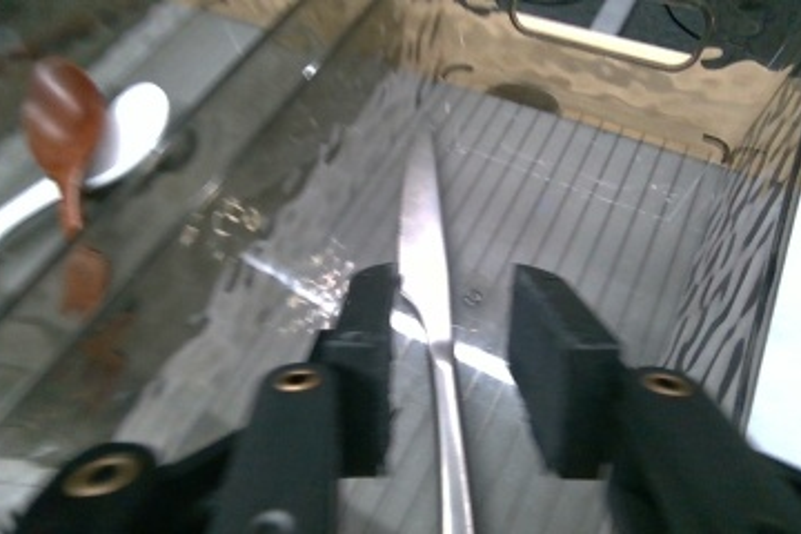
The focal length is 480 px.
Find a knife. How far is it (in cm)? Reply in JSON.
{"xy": [423, 250], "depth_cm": 20.9}
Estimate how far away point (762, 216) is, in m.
0.142
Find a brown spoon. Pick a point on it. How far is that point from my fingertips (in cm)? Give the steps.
Where the fingertips would meet: pixel (442, 304), depth ≈ 11.2 cm
Brown spoon: pixel (63, 107), depth ≈ 23.4 cm
Forward = object depth - fingertip depth = 23.4 - 11.2 = 12.2 cm
Right of the fingertips ≈ -17.5 cm
Down from the fingertips ≈ -8.7 cm
Distance = sqrt(forward^2 + right^2 + down^2) = sqrt(12.2^2 + (-17.5)^2 + (-8.7)^2) = 23.0 cm
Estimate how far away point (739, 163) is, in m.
0.199
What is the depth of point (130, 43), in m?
0.295
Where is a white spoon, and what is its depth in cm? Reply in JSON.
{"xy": [139, 112], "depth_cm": 24.1}
